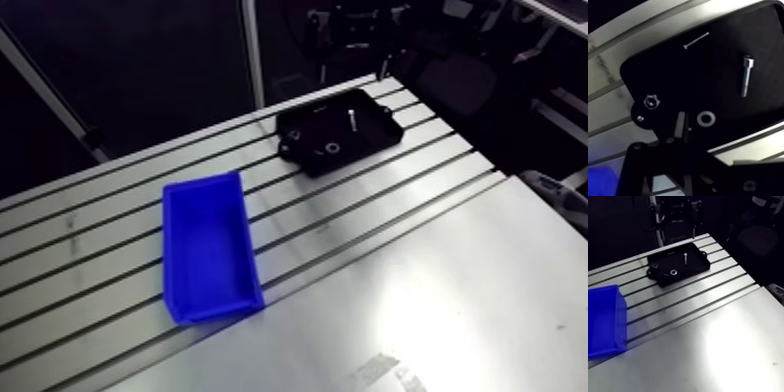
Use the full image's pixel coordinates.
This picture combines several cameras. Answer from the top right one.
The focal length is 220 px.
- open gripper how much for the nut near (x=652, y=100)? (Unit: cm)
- about 1.9 centimetres
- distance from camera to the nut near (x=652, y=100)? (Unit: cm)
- about 26.0 centimetres
